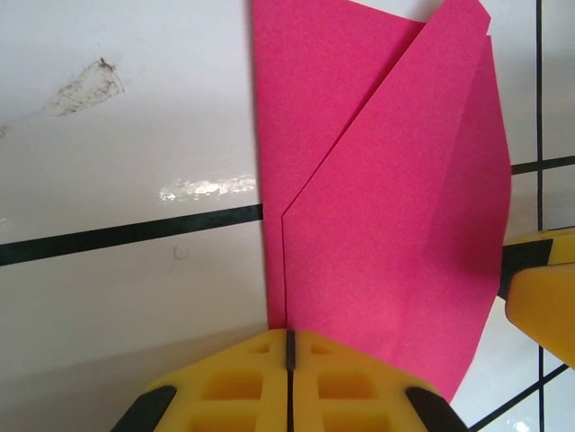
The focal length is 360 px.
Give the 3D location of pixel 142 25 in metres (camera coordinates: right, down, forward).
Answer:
(-0.030, -0.040, 0.073)

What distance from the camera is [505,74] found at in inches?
5.26

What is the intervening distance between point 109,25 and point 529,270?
11.7 cm

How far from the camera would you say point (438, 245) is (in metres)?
0.116

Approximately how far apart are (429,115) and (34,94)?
0.331ft

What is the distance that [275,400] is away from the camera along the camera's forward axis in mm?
60

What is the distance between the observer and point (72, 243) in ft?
0.231

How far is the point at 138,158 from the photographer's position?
0.247 feet

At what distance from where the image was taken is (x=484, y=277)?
0.129m

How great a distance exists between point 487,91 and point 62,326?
0.473 ft

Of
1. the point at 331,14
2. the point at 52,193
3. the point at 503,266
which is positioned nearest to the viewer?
the point at 52,193

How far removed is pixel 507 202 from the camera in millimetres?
135

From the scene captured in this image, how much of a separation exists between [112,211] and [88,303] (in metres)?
0.019

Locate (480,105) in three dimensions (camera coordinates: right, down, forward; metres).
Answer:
(0.068, -0.039, 0.122)

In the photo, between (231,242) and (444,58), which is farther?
(444,58)

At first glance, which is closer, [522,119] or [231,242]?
[231,242]

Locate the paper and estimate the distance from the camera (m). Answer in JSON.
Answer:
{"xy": [386, 226], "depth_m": 0.104}

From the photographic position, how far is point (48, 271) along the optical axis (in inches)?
2.71
